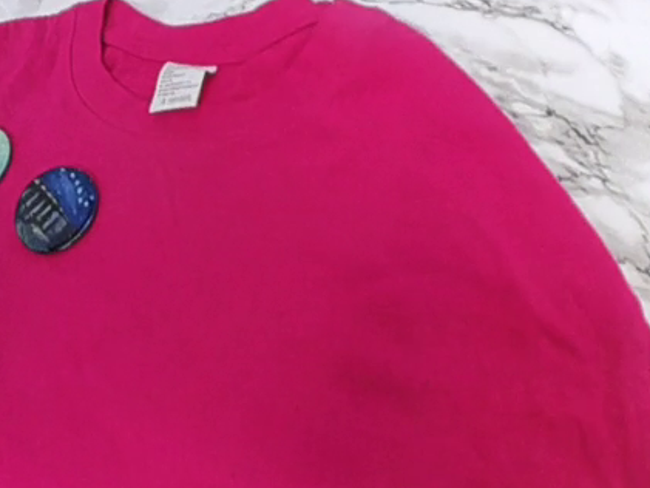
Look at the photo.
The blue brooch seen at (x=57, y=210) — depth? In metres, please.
Approx. 0.220 metres.

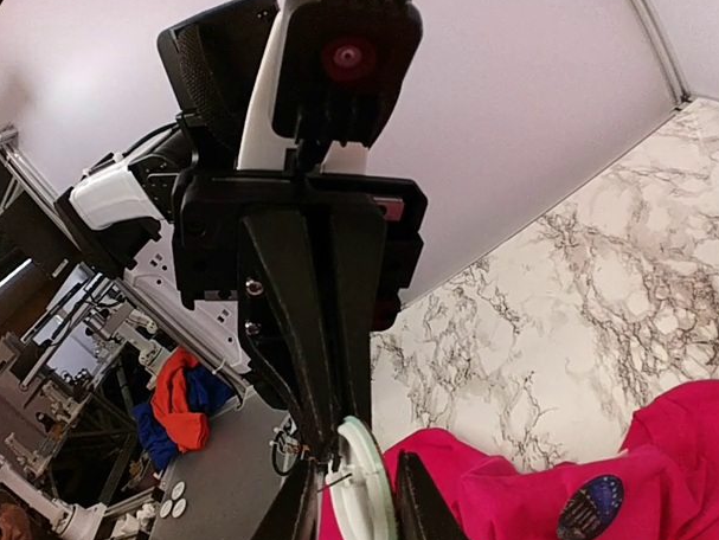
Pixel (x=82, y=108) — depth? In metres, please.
Approx. 0.553 metres.

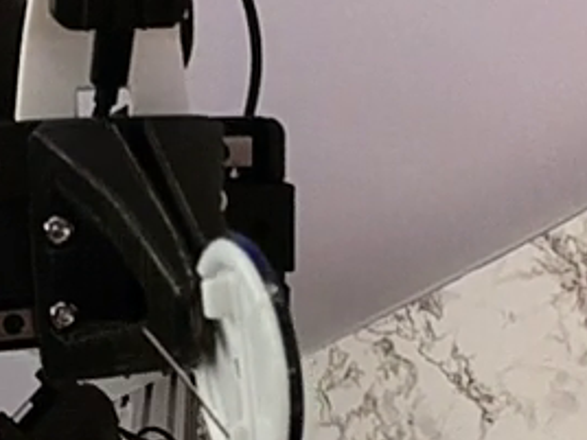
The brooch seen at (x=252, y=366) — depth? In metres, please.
Approx. 0.111 metres.

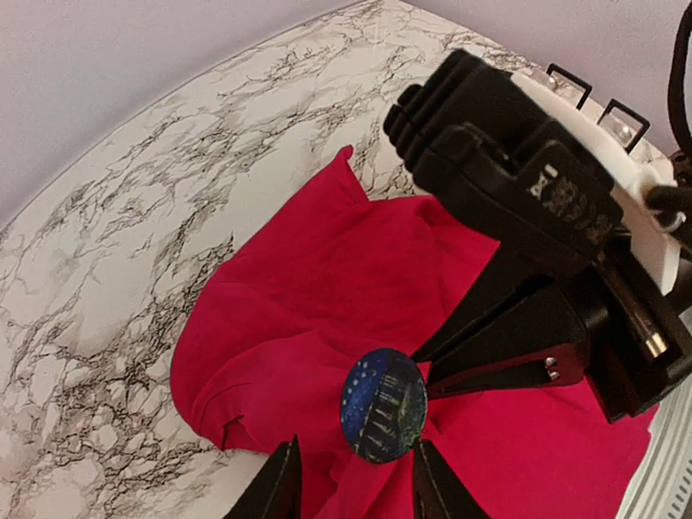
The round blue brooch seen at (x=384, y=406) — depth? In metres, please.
Approx. 0.126 metres.

